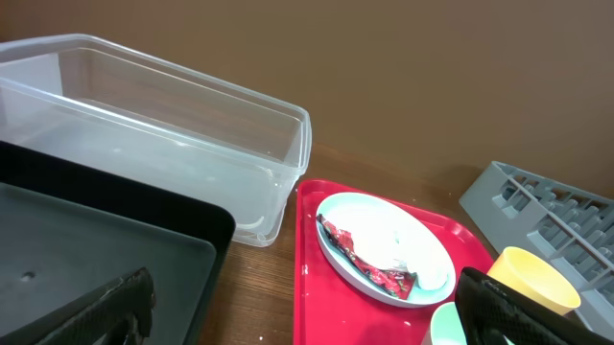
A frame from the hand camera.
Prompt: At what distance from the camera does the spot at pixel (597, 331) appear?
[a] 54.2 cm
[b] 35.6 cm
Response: b

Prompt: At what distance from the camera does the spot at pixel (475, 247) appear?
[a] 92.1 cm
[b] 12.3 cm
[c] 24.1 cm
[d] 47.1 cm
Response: d

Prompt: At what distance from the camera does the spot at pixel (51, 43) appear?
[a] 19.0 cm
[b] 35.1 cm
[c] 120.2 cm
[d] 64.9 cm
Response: b

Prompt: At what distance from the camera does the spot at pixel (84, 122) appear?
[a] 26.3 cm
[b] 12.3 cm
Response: a

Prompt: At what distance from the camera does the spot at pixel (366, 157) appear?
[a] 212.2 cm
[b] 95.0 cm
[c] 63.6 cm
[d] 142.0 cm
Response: c

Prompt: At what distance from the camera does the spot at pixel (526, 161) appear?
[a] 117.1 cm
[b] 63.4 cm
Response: b

